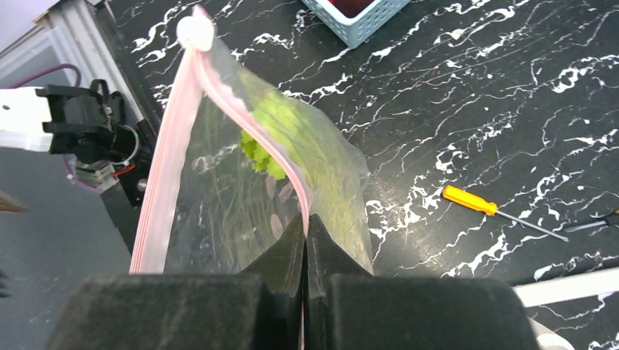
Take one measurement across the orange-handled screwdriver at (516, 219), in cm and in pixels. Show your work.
Physical size ≈ 16.6 cm
Edges: (444, 190), (568, 241)
Size in pixels = sqrt((568 - 444)^2 + (241 - 190)^2) = 134 px
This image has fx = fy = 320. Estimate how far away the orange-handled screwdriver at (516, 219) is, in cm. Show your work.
Depth = focal length * physical size / size in pixels = 320 * 16.6 / 134 = 39.6 cm
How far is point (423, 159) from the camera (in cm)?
44.5
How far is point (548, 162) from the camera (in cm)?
41.9
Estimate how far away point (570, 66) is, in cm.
43.3
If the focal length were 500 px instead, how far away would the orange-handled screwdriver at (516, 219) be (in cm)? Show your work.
Depth = focal length * physical size / size in pixels = 500 * 16.6 / 134 = 61.9 cm
